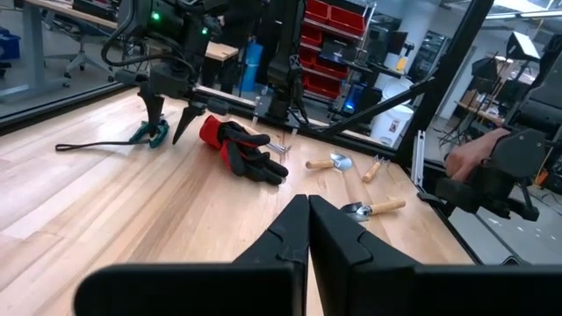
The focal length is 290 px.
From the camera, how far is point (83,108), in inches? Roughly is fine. 21 inches.
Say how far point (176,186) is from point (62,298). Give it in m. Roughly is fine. 0.19 metres.
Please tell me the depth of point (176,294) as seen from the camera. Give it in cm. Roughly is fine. 4 centimetres.
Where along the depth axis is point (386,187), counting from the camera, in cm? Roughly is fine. 62 centimetres.
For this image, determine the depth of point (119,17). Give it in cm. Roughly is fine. 40 centimetres.
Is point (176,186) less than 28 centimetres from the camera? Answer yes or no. No.
